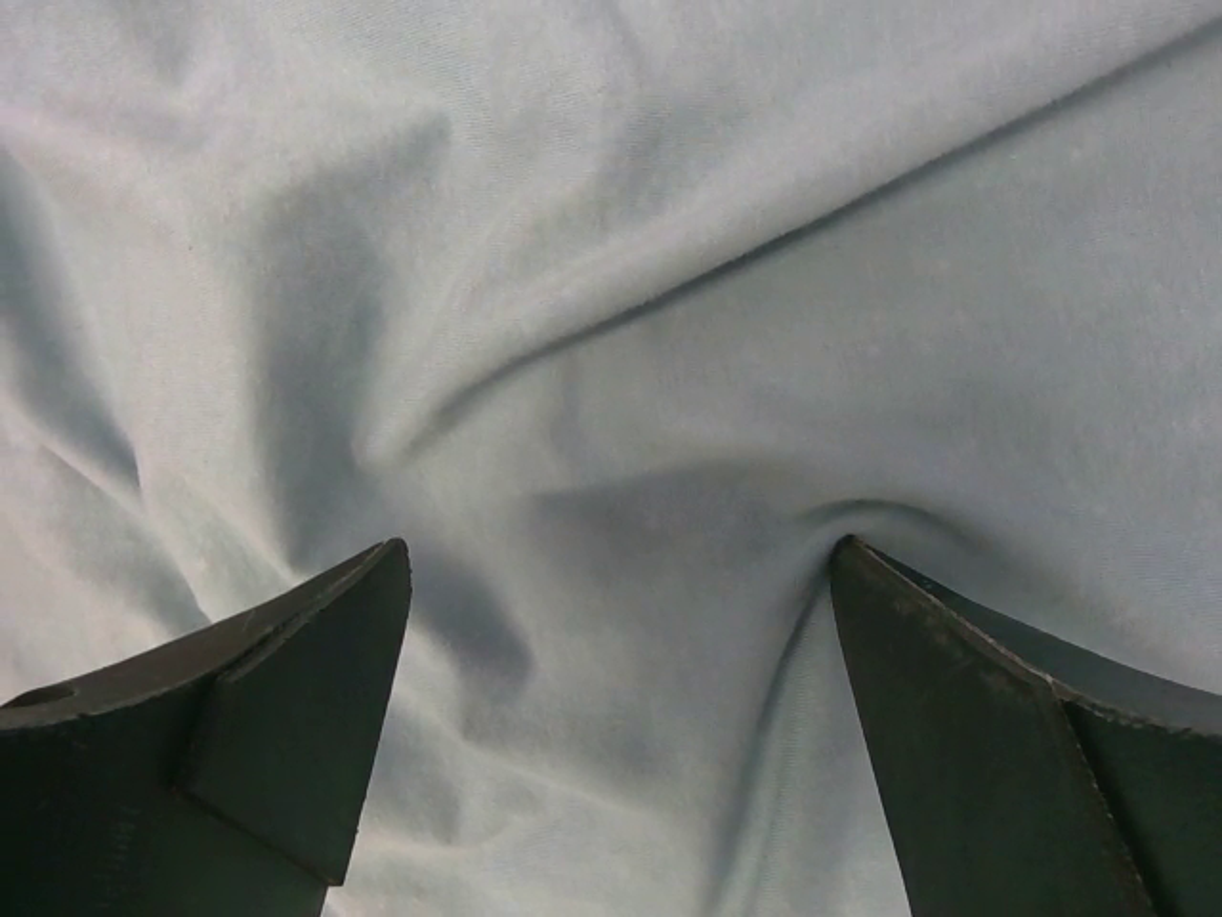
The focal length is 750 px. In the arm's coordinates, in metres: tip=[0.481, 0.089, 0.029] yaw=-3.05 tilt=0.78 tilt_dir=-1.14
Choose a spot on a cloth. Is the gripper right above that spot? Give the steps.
Cloth: at (621, 304)
Where the gripper would land: (643, 542)
Offset right in the picture ≈ -0.003 m
Offset up in the picture ≈ 0.051 m
Picture right, in the arm's axes = (cos(yaw), sin(yaw)) = (cos(-3.05), sin(-3.05)) = (-0.996, -0.091)
Picture up, in the arm's axes = (-sin(yaw), cos(yaw)) = (0.091, -0.996)
Move = offset right * picture right + offset up * picture up = -0.003 * (-0.996, -0.091) + 0.051 * (0.091, -0.996) = (0.008, -0.051) m
New position = tip + move = (0.481, 0.089) + (0.008, -0.051) = (0.489, 0.038) m
Length of the move = sqrt(0.008^2 + (-0.051)^2) = 0.052 m
Lined up (within 0.02 m)? 0.052 >= 0.02, so no
